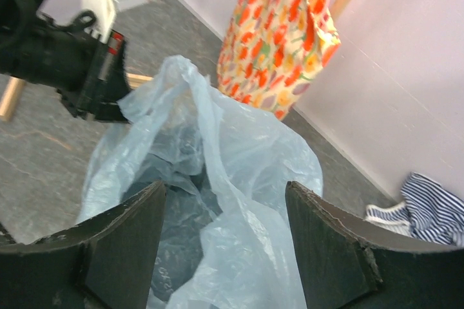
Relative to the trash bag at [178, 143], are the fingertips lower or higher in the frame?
The fingertips are lower in the frame.
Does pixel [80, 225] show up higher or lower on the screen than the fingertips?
In the picture, pixel [80, 225] appears lower than the fingertips.
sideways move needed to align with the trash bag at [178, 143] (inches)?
My estimate is 2.3 inches left.
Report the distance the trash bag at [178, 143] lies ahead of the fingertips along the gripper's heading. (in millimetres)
148 millimetres more.
